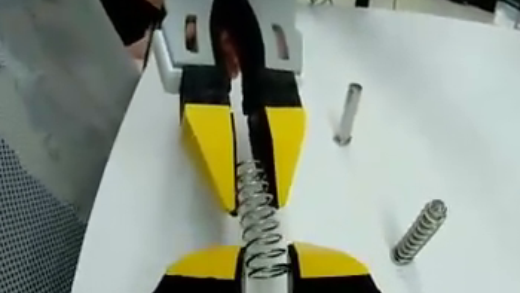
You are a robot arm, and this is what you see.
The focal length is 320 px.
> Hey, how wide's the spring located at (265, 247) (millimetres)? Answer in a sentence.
It measures about 15 millimetres.
